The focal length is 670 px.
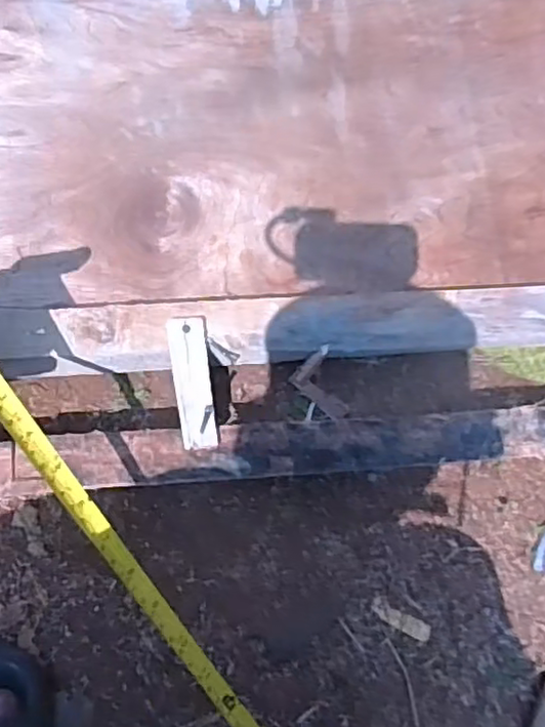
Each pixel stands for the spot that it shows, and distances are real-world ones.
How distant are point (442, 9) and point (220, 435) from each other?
1.559 feet

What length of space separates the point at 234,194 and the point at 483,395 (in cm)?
27.6

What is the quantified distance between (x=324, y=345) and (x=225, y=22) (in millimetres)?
316

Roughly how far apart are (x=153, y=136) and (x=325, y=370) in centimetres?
25.0

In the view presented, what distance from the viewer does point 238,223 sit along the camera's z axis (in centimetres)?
58.4

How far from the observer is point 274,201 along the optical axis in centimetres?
60.0

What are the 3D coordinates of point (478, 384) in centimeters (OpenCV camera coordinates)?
(17.3, 2.2, 62.6)

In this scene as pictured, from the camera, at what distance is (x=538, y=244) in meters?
0.646

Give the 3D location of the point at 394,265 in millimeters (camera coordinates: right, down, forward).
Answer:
(98, -80, 611)

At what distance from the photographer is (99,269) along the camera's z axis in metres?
0.541

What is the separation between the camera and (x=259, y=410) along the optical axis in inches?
22.37

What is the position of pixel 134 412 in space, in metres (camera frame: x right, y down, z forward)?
(-0.115, 0.042, 0.537)

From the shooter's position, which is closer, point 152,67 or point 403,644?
point 403,644

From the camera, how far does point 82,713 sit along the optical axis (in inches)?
18.65

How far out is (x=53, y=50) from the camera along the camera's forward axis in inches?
22.88

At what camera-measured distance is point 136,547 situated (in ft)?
1.698

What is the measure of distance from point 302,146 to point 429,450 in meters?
0.286

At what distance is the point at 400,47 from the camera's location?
0.679 m

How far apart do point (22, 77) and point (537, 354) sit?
0.503 m
